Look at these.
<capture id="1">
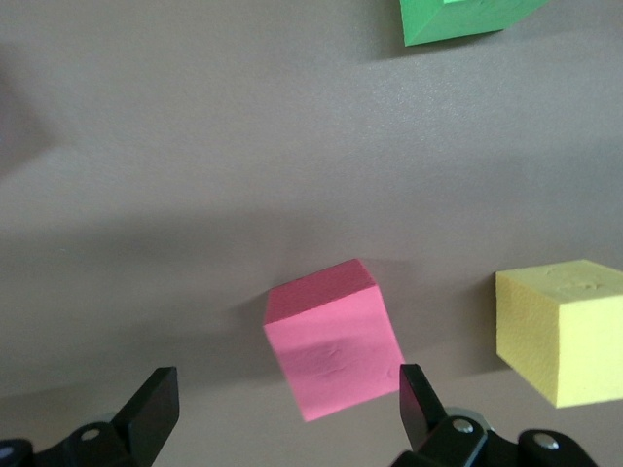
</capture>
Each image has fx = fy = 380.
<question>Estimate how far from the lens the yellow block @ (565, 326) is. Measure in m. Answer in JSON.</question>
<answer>{"result_m": 0.196}</answer>
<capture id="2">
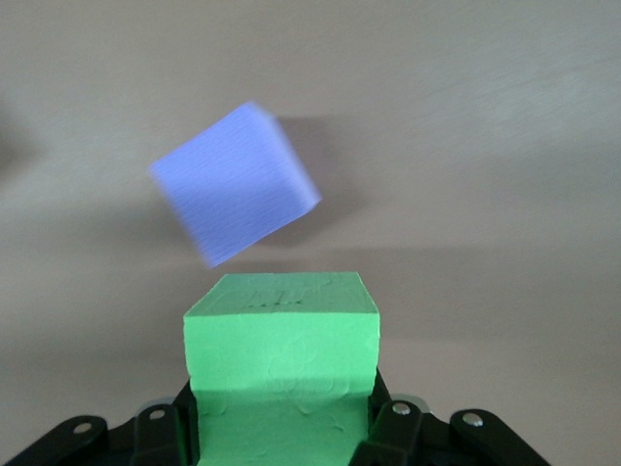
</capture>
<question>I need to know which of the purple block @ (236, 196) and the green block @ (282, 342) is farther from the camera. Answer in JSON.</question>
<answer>{"result": "purple block"}</answer>
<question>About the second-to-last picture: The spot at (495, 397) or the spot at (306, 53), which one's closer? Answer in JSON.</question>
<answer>{"result": "spot at (306, 53)"}</answer>
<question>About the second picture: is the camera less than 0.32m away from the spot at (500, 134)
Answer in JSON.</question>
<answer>{"result": true}</answer>
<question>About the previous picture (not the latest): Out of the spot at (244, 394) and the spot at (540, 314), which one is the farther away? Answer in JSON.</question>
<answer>{"result": "spot at (244, 394)"}</answer>
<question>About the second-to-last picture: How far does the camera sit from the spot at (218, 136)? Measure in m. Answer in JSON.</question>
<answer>{"result_m": 0.223}</answer>
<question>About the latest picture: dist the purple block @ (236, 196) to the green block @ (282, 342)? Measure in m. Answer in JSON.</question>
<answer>{"result_m": 0.092}</answer>
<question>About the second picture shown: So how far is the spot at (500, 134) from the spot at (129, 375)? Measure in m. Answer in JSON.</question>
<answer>{"result_m": 0.303}</answer>
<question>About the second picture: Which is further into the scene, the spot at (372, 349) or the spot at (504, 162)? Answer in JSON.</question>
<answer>{"result": "spot at (504, 162)"}</answer>
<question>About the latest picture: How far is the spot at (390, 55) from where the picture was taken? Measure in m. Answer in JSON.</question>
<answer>{"result_m": 0.220}</answer>
